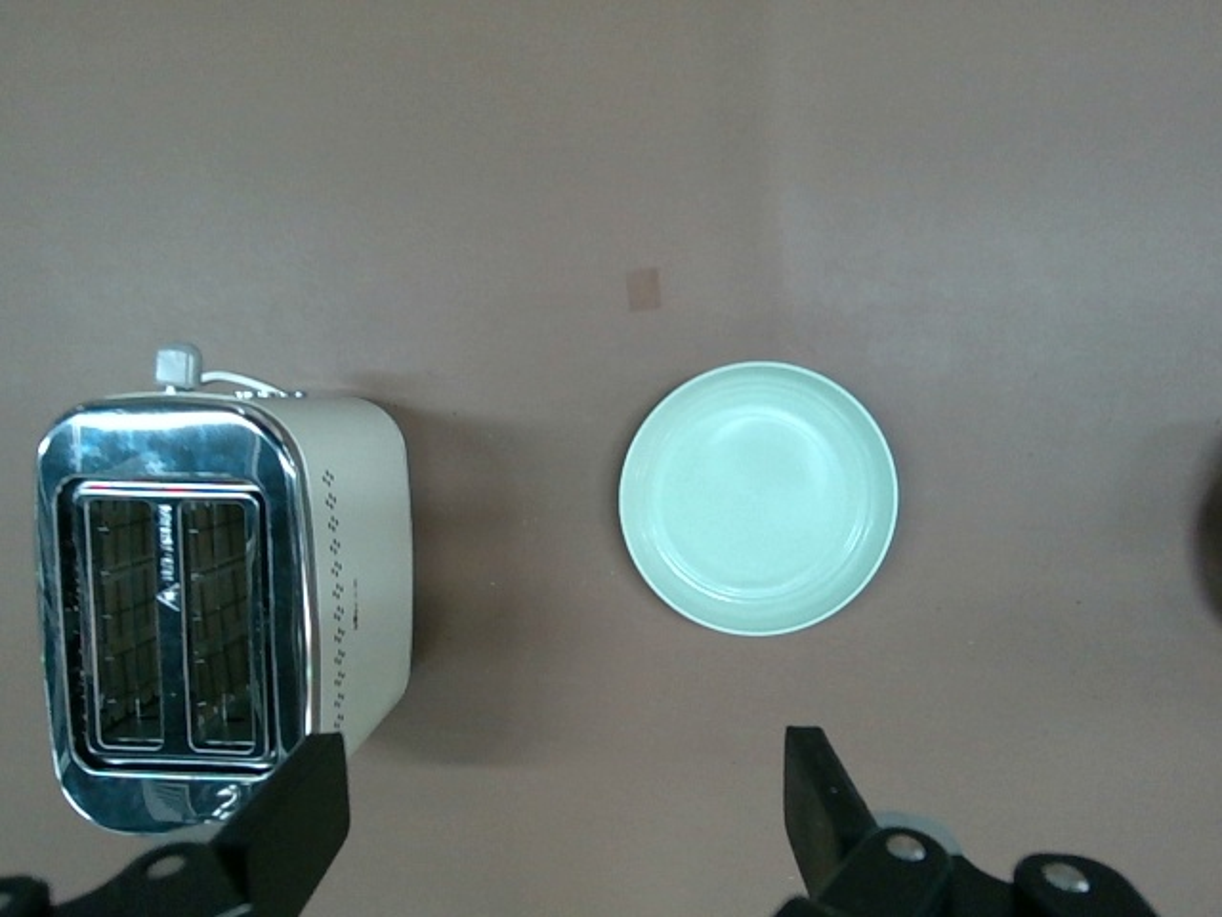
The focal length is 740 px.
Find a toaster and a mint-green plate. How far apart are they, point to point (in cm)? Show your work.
Toaster: at (220, 602), depth: about 41.0 cm
Mint-green plate: at (757, 501), depth: about 54.8 cm
Offset in the image plane: about 32.9 cm
Depth offset = 54.8 - 41.0 = 13.8 cm
Straight-line distance = sqrt(offset in the image plane^2 + depth offset^2) = sqrt(32.9^2 + 13.8^2) = 35.7 cm
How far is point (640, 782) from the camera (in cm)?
58.2
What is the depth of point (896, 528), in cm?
55.1
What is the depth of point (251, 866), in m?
0.113
